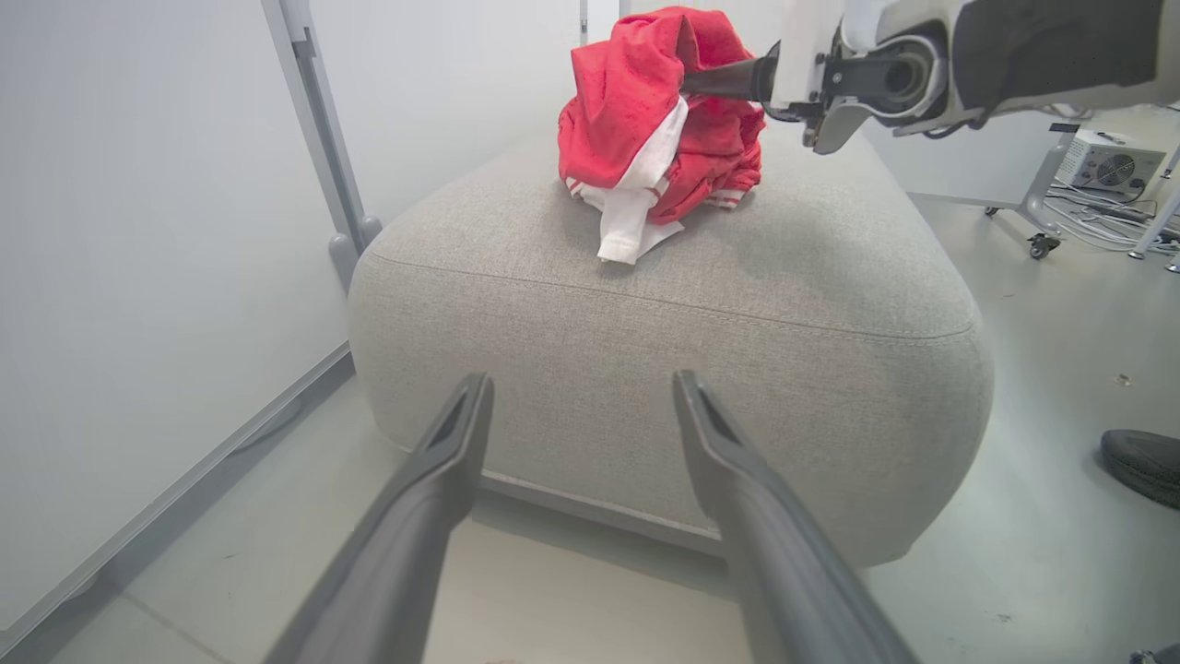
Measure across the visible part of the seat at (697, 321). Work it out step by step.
Actual size ≈ 50.4 cm
Opposite edges: (363, 256), (993, 379)
Size in pixels = √((993 − 363)² + (379 − 256)²) = 642 px
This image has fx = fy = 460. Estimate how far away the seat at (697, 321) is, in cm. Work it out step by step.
Distance = focal length × actual size / size in pixels = 460 × 50.4 / 642 = 36.1 cm
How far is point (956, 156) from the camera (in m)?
1.183
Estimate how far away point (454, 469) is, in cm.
8.2
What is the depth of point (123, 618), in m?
0.441
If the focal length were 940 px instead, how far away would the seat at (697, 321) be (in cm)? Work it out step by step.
Distance = focal length × actual size / size in pixels = 940 × 50.4 / 642 = 73.8 cm
